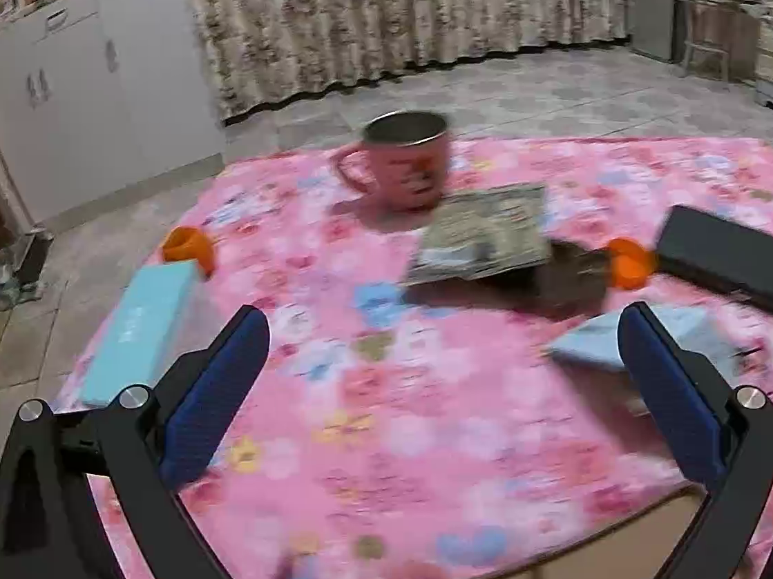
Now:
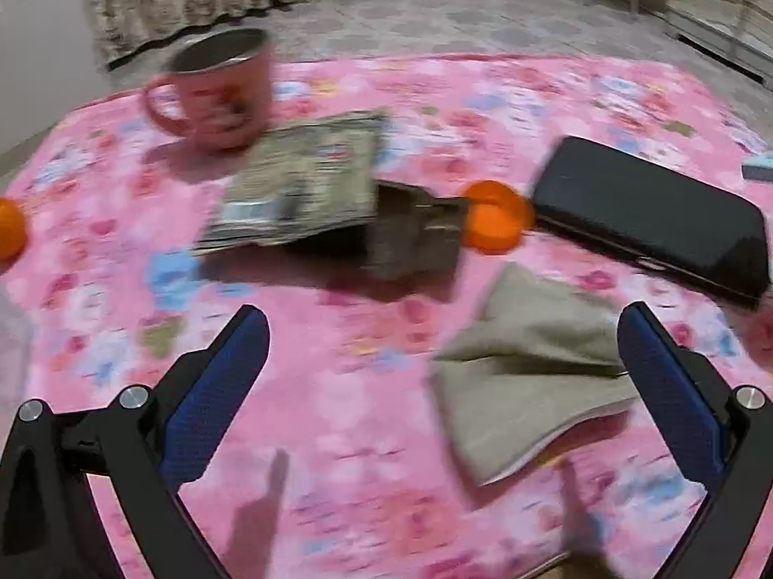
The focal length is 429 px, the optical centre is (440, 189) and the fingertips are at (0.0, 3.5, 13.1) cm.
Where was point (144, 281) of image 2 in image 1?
[352, 305]
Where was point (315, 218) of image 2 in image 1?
[502, 261]
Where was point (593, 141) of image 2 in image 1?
[695, 208]
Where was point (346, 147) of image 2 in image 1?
[517, 211]
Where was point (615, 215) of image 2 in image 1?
[714, 262]
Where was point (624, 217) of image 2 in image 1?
[721, 263]
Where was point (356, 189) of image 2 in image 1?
[531, 241]
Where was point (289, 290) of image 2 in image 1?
[482, 312]
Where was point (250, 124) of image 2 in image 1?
[433, 190]
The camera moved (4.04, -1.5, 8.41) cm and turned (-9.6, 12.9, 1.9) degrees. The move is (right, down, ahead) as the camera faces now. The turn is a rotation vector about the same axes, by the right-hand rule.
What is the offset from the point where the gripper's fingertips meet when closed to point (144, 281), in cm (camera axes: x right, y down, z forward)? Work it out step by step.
Same point in image 1: (352, 305)
Lens distortion: too large to triangulate
Depth ≈ 19.1 cm
Right of the camera ≈ -16.4 cm
Down from the camera ≈ 5.1 cm
Offset = (right, down, depth) - fingertips = (-16.4, 5.1, 19.1) - (0.0, 3.5, 13.1) = (-16.4, 1.6, 6.0) cm
Between the fingers? no
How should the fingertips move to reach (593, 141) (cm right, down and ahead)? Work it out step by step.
Same point in image 1: (695, 208)
Lens distortion: too large to triangulate
Depth ≈ 27.1 cm
Right of the camera ≈ 10.1 cm
Down from the camera ≈ -3.2 cm
Offset = (right, down, depth) - fingertips = (10.1, -3.2, 27.1) - (0.0, 3.5, 13.1) = (10.1, -6.7, 14.0) cm
Between the fingers? no
